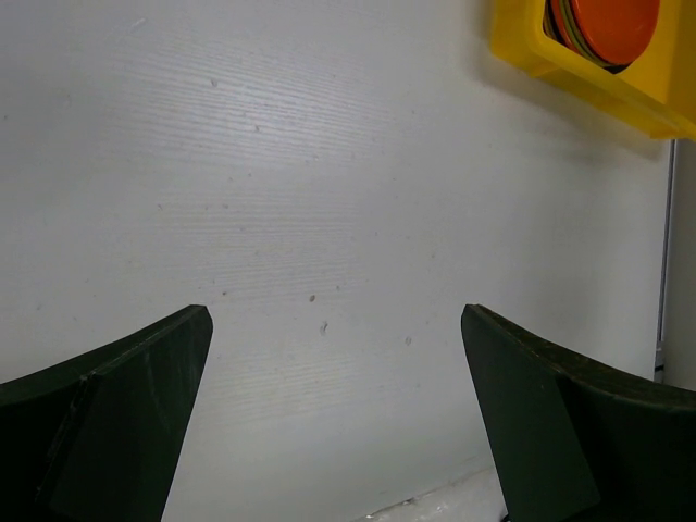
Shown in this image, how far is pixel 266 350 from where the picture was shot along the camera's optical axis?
330mm

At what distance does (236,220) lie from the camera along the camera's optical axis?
0.310m

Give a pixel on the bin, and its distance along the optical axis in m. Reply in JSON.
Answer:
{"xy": [522, 54], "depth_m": 0.394}

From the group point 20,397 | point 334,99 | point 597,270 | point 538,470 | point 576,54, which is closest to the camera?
point 20,397

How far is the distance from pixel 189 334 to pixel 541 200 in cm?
44.6

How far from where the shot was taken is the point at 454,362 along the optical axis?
432 millimetres

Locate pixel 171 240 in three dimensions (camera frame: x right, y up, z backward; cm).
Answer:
(-12.3, 1.8, -28.9)

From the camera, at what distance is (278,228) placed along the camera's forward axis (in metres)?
0.327

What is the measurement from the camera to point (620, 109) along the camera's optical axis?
50.0 cm

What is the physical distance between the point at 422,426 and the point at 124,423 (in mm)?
365

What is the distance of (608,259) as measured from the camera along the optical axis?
1.829 ft

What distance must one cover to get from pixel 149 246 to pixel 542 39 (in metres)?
0.362

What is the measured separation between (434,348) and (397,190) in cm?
15.7

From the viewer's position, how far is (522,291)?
47.5cm

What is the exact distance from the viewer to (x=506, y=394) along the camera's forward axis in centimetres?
11.1

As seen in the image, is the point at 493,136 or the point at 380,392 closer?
the point at 380,392

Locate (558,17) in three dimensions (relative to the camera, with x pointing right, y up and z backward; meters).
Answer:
(0.195, 0.235, -0.396)

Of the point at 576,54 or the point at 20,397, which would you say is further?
the point at 576,54
